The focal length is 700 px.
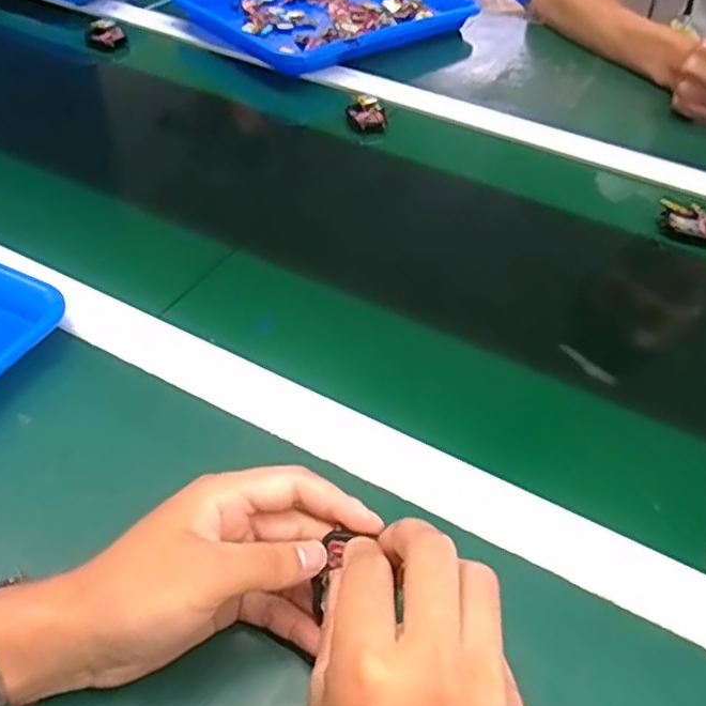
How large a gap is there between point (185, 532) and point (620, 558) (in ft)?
0.76

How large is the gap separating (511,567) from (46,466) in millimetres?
267

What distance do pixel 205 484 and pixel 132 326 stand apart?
19.5 cm

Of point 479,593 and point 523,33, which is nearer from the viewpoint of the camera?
point 479,593

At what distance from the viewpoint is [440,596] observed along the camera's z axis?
0.807 ft

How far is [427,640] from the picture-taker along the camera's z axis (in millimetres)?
234

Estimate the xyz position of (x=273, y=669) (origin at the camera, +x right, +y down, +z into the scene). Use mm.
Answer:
(-38, 150, 334)

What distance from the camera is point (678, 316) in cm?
101.8

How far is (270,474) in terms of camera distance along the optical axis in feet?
1.05

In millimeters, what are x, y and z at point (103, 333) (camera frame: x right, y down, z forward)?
(-170, -14, 471)

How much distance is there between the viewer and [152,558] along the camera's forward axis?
287mm

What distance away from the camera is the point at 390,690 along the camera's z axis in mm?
226

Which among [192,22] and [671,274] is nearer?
[192,22]

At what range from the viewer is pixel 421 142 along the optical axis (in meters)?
0.74

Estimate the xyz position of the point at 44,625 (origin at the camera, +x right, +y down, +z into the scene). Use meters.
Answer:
(-0.122, 0.107, 0.277)

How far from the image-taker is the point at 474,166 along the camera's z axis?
0.75 m

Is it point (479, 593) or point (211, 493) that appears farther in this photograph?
point (211, 493)

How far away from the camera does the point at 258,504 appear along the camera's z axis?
0.32 metres

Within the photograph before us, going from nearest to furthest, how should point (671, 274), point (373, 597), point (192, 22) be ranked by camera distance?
point (373, 597)
point (192, 22)
point (671, 274)

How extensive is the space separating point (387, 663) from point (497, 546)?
0.17 meters

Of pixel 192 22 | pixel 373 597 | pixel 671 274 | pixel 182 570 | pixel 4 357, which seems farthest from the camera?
pixel 671 274

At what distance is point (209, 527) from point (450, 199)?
1.39 meters
